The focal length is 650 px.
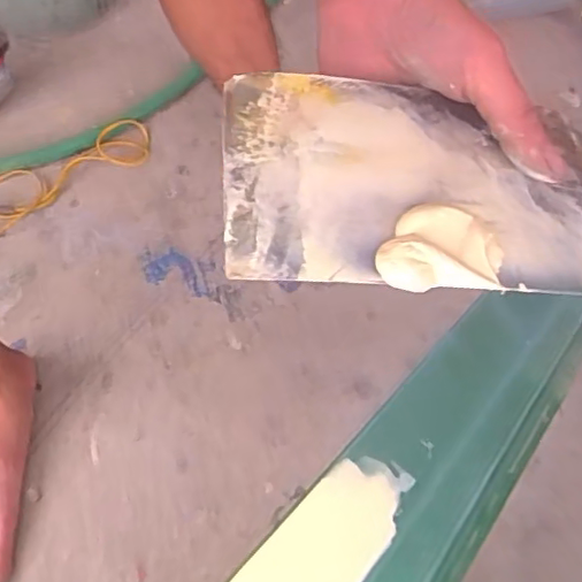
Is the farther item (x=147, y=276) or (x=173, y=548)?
(x=147, y=276)

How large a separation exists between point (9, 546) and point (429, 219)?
64.8cm

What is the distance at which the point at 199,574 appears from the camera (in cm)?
71.7

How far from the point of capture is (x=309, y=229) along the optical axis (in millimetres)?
236

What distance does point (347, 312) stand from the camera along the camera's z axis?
0.854 metres

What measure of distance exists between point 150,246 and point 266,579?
534mm

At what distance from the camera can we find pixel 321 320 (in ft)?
2.782

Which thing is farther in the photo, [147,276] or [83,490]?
[147,276]

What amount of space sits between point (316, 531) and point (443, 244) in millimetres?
294

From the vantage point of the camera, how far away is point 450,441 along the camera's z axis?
0.517 meters

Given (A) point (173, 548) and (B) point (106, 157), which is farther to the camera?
(B) point (106, 157)

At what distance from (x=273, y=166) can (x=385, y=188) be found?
1.79 inches

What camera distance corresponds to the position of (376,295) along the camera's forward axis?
0.863m

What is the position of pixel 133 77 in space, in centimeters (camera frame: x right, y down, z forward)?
(-26.4, -36.7, 105.4)

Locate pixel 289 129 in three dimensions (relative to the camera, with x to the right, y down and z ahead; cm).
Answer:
(0.0, -6.8, 25.9)

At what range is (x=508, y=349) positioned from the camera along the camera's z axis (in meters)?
0.566

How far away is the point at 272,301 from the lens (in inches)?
33.87

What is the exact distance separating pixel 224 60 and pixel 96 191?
13.51 inches

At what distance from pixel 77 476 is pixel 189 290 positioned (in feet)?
0.826

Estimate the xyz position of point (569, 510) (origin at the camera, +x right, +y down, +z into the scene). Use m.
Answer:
(0.299, 0.224, 0.741)

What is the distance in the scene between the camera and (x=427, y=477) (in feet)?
1.649
